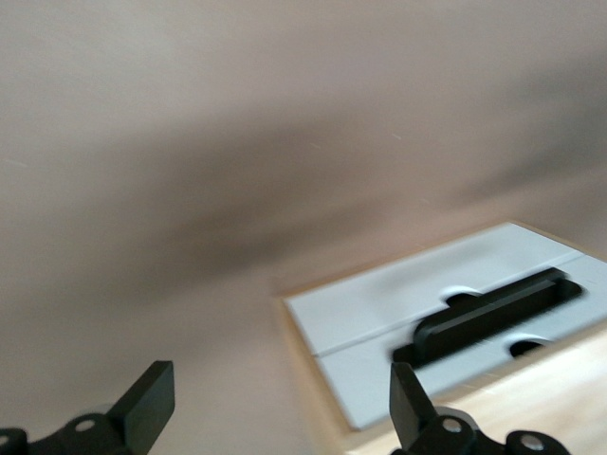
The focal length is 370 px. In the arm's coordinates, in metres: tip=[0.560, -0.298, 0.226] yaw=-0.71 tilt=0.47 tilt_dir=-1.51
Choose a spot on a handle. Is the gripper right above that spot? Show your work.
Handle: pixel (492, 310)
Going straight down, the gripper lands at: (216, 205)
Error right in the picture ≈ 0.211 m
Error up in the picture ≈ -0.074 m
Picture right, in the arm's axes = (cos(yaw), sin(yaw)) = (cos(-0.71), sin(-0.71)) = (0.758, -0.652)
Picture up, in the arm's axes = (-sin(yaw), cos(yaw)) = (0.652, 0.758)
Move = error right · picture right + error up · picture up = 0.211 · (0.758, -0.652) + (-0.074) · (0.652, 0.758) = (0.112, -0.194) m
Goal = tip + move = (0.560, -0.298) + (0.112, -0.194) = (0.672, -0.492) m
Length of the move = √(0.112² + (-0.194)²) = 0.224 m
Lined up (within 0.02 m)? 0.224 ≥ 0.02, so no
